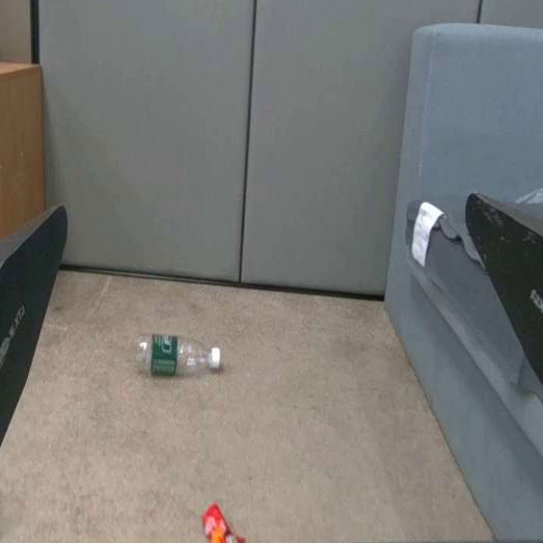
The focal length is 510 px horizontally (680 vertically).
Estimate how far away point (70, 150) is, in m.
1.229
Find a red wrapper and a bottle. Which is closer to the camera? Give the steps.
Red wrapper: pixel (215, 519), depth ~ 69.6 cm
Bottle: pixel (163, 353), depth ~ 94.9 cm
Comparison: 69.6 < 94.9
Answer: red wrapper
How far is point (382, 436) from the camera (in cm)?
89.0
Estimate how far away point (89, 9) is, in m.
1.143
